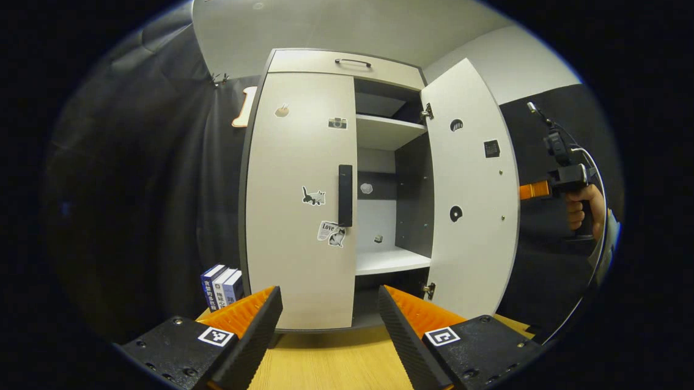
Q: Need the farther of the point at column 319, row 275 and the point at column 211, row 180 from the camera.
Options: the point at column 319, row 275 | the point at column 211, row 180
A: the point at column 211, row 180
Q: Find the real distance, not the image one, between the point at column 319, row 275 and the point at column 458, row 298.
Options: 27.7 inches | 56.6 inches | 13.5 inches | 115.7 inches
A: 13.5 inches
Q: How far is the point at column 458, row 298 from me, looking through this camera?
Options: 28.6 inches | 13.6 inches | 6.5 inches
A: 13.6 inches
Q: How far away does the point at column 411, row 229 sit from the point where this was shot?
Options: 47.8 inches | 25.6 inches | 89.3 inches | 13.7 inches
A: 25.6 inches
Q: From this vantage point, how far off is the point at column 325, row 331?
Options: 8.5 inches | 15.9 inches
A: 15.9 inches
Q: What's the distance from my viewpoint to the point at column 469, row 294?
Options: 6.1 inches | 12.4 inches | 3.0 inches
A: 12.4 inches
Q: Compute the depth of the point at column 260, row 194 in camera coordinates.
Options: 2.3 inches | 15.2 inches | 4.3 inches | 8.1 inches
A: 15.2 inches
